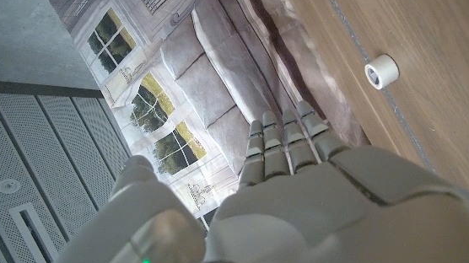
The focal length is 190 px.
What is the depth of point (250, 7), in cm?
59.9
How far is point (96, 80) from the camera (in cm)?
80.5
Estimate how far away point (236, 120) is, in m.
0.620
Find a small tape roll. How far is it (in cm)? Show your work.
Pixel: (381, 69)
Opposite edges: (374, 60), (389, 83)
Size in the image = sqrt((389 - 374)**2 + (83 - 60)**2) = 27 px
Physical size ~ 3.8 cm
Depth = focal length * physical size / size in the image = 190 * 3.8 / 27 = 26.7 cm
